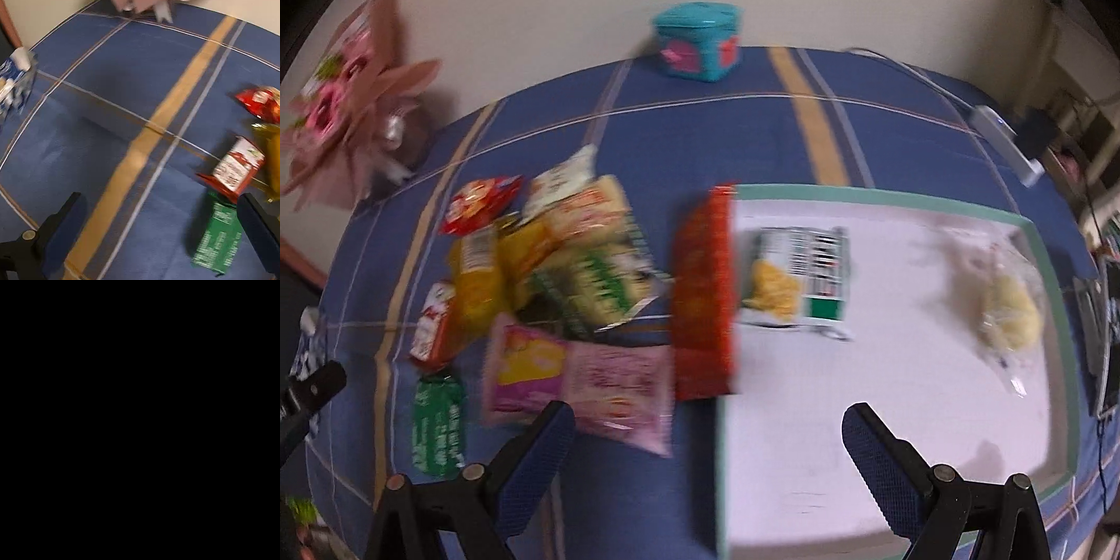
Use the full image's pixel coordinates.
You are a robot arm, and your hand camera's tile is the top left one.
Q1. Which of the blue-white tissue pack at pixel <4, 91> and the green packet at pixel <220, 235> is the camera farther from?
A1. The blue-white tissue pack sits farther back.

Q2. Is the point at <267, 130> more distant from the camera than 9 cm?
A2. Yes.

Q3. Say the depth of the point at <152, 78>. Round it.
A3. Roughly 30 cm.

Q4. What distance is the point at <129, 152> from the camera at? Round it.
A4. I'd estimate 24 cm.

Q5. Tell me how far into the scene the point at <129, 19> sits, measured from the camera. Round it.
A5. I'd say 40 cm.

